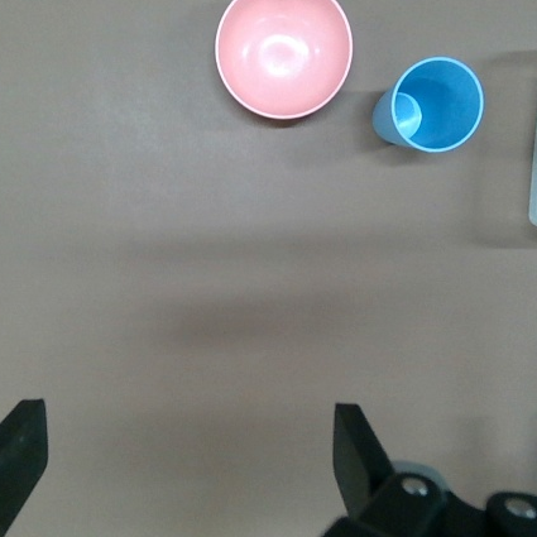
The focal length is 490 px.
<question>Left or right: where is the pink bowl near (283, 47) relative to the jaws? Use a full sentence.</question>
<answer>To reach the pink bowl, the hand has to go right.</answer>
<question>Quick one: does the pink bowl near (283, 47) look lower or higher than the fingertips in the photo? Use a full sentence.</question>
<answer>The pink bowl near (283, 47) is higher in the photo.</answer>
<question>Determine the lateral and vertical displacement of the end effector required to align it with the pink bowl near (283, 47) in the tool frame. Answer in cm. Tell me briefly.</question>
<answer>Move 7.5 centimetres right and 21.7 centimetres up.</answer>
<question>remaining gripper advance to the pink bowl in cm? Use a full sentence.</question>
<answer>The approach depth from the fingertips to the pink bowl is about 38.1 centimetres.</answer>
